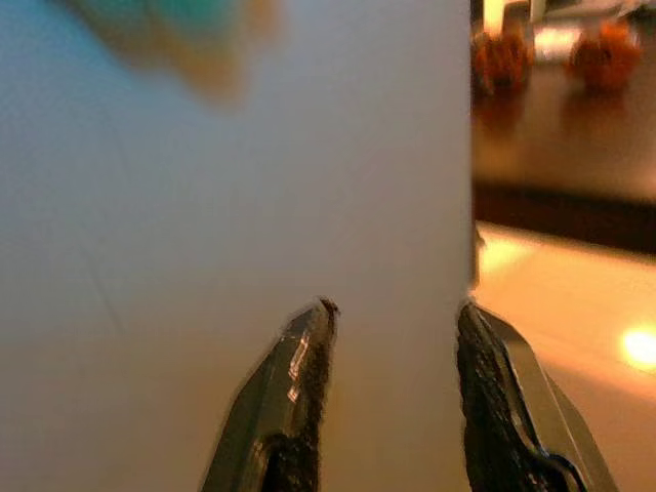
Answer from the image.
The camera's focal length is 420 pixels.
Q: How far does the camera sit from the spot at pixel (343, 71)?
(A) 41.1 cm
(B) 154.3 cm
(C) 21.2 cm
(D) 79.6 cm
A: C
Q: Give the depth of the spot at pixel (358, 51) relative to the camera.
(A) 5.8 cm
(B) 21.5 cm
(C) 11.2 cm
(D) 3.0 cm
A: B
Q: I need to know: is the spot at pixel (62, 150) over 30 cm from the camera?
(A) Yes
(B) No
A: B
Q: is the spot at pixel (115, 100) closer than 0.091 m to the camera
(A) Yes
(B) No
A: B
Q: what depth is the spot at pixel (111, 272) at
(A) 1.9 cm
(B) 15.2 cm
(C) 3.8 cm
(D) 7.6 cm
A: B
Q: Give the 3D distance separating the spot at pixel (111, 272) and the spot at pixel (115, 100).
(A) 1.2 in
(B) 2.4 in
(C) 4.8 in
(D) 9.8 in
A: B
